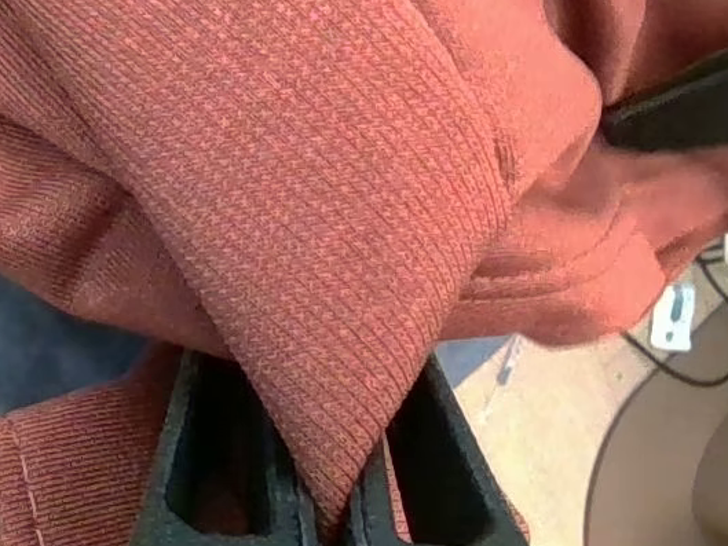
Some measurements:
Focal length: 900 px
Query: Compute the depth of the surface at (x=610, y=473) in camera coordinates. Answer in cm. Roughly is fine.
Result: 98 cm.
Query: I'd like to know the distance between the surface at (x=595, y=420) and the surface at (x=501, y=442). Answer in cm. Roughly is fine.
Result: 13 cm.
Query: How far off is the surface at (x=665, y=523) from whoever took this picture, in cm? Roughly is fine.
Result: 103 cm.
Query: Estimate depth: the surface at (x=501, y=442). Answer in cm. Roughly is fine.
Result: 90 cm.
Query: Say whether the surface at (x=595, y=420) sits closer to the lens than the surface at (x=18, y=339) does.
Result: No.
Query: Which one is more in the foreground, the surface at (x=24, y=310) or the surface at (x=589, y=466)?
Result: The surface at (x=24, y=310).
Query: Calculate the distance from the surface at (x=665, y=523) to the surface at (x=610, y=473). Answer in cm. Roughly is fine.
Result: 11 cm.
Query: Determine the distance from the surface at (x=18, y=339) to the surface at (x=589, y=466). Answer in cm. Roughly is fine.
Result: 89 cm.
